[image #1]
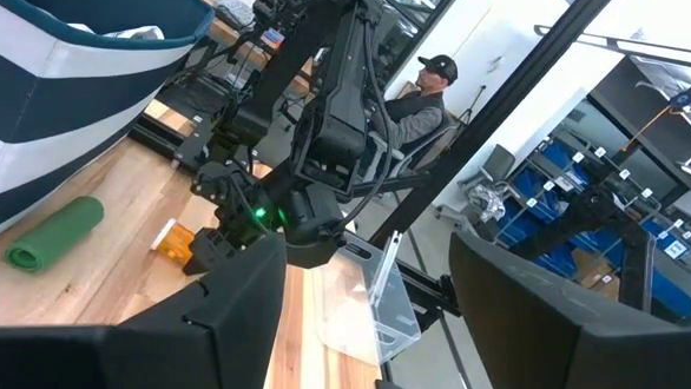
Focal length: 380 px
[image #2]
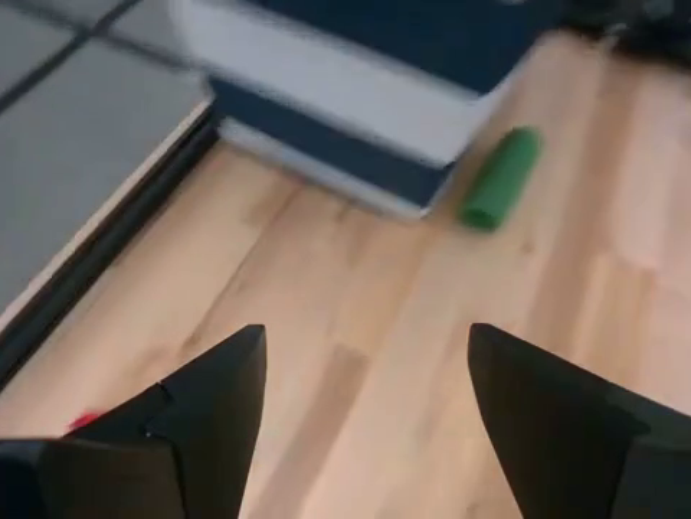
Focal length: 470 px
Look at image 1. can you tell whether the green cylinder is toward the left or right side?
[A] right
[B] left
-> [B] left
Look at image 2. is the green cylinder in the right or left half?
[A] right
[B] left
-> [A] right
